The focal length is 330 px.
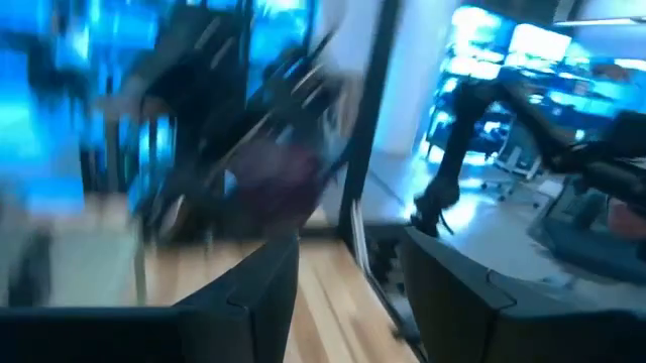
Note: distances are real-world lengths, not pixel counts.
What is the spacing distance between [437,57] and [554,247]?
3.13 meters

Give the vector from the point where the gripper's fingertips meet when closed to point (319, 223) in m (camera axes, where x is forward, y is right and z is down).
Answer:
(0.710, -0.024, 0.077)

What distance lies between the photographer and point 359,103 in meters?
0.67

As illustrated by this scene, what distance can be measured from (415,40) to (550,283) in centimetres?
318.9

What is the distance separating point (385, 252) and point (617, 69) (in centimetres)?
455.2

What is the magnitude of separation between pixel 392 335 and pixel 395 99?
163.97 inches

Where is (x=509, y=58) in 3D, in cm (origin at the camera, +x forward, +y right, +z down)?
(415.6, 236.0, -161.6)

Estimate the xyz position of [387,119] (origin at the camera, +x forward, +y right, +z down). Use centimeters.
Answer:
(448.8, 84.9, -89.8)

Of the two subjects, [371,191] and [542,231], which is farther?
[371,191]

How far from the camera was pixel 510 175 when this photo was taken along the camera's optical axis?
3.92m

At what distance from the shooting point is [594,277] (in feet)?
6.12

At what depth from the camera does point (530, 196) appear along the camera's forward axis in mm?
3746

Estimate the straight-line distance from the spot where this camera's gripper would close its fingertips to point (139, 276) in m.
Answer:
0.52

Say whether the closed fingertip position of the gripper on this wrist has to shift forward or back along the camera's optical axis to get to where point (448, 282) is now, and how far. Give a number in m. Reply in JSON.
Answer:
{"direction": "back", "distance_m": 0.036}

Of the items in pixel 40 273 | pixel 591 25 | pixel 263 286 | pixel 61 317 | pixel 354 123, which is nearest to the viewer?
pixel 61 317

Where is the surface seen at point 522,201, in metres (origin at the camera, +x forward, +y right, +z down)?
(3.800, 2.307, 0.190)

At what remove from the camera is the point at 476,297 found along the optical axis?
6.3 centimetres

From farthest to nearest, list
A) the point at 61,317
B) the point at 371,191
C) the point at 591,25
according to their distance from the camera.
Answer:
the point at 591,25, the point at 371,191, the point at 61,317

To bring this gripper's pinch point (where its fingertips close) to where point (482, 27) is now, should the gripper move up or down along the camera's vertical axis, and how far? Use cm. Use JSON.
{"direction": "up", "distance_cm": 199.1}

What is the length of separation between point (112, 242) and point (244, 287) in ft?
1.50

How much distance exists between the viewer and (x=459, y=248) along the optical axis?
8.456 feet

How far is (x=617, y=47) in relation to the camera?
3766 millimetres

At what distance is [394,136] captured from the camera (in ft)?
14.96

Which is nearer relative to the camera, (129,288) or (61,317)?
(61,317)

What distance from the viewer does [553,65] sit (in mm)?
4041

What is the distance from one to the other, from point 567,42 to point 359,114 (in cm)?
472.5

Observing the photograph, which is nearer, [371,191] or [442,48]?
[371,191]
